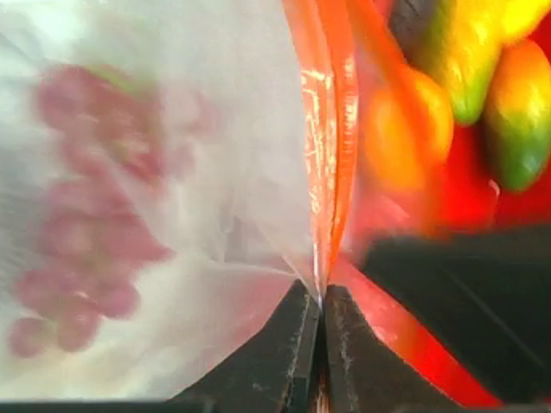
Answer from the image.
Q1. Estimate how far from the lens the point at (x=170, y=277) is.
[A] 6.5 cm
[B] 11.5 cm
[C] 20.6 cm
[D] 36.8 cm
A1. D

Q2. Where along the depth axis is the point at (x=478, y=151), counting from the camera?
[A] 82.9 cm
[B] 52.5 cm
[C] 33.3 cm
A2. B

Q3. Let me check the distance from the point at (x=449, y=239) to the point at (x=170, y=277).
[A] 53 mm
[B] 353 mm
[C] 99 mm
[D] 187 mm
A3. D

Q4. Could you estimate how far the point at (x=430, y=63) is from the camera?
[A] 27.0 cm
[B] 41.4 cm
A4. B

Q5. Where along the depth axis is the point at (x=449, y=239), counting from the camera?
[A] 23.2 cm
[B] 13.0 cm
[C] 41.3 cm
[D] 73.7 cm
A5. A

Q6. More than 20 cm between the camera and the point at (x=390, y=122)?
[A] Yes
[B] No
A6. A

